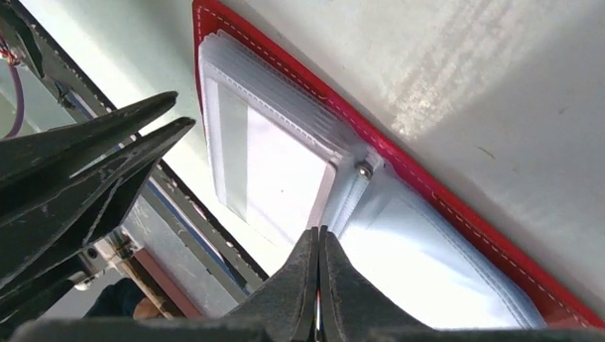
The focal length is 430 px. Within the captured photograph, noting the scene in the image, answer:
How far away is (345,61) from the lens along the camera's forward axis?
11.9cm

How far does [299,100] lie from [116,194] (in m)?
0.127

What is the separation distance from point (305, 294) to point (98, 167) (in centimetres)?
12.5

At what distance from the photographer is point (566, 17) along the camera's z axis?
0.072m

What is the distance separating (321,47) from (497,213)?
6.6 centimetres

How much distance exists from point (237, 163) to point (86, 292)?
1.068m

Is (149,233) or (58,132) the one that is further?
(149,233)

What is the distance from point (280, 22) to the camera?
0.130m

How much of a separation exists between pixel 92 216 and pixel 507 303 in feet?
0.568

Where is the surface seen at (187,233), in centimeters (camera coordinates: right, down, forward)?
(-10.1, 5.6, 38.3)

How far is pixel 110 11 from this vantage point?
0.729ft

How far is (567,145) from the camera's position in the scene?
8.5cm

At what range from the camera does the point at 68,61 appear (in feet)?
1.145

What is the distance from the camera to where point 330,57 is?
0.123 meters

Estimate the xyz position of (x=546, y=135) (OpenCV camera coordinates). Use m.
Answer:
(0.051, -0.007, 0.087)

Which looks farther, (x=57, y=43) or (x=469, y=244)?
(x=57, y=43)

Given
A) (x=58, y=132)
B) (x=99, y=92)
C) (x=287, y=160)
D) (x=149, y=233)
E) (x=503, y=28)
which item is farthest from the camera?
(x=149, y=233)

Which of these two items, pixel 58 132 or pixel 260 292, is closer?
pixel 260 292

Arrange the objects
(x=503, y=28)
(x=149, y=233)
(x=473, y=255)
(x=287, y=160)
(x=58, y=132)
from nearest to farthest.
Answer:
1. (x=503, y=28)
2. (x=473, y=255)
3. (x=287, y=160)
4. (x=58, y=132)
5. (x=149, y=233)

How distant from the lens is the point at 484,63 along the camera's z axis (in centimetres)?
8.9

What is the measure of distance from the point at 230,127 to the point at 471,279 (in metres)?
0.094

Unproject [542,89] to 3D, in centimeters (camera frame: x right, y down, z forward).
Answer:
(4.7, -1.6, 8.3)

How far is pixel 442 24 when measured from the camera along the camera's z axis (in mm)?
91
